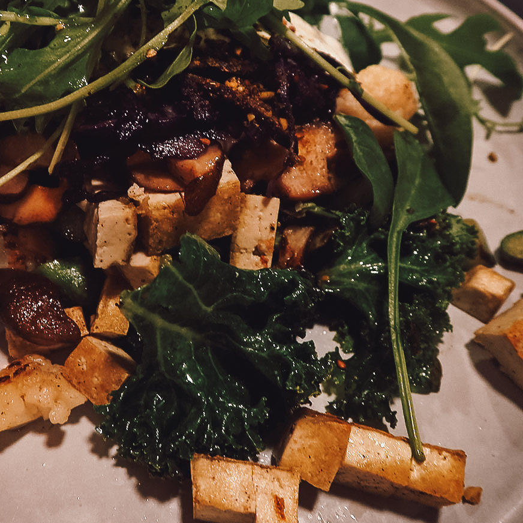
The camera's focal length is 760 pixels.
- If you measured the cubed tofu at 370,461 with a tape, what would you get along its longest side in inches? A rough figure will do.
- 2 in
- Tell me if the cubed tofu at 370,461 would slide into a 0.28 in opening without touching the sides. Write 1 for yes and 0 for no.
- 0
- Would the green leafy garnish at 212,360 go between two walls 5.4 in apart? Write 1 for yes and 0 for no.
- 1
